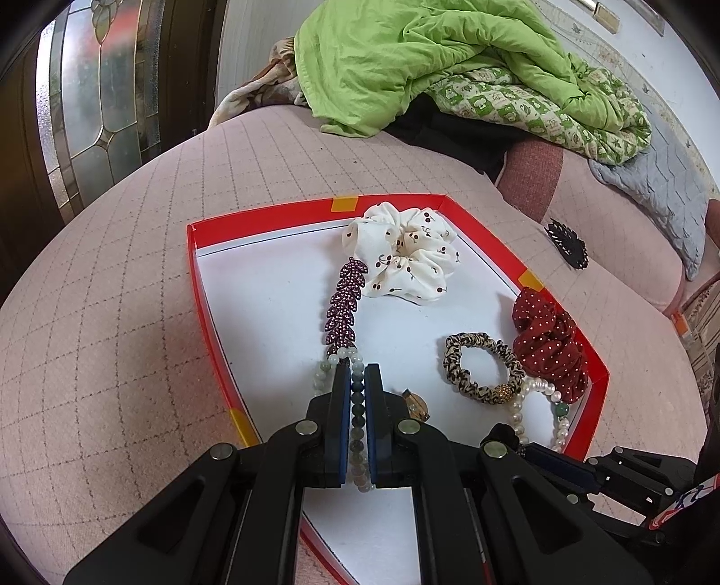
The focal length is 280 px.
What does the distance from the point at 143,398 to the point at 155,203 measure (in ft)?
0.66

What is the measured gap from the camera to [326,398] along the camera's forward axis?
10.0 centimetres

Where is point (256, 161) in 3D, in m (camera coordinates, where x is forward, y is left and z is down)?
(0.295, 0.125, -0.172)

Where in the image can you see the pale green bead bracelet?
(357, 405)

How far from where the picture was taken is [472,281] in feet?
0.77

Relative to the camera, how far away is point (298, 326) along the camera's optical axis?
160 millimetres

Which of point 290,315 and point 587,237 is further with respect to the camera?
point 587,237

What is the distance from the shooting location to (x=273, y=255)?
19.0cm

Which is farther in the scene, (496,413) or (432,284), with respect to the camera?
(432,284)

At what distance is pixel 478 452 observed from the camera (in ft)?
0.22

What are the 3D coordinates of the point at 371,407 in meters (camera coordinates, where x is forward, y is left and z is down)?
(0.090, -0.004, 0.037)

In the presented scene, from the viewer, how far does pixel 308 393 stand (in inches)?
5.30

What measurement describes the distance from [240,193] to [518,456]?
0.953ft

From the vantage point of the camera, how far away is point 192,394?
0.12 metres

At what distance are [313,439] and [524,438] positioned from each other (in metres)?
0.14

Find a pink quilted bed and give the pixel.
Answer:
(112, 288)

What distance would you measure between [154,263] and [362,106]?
377 millimetres

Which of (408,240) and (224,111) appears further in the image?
(224,111)

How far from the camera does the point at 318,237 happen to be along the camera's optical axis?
21.5cm
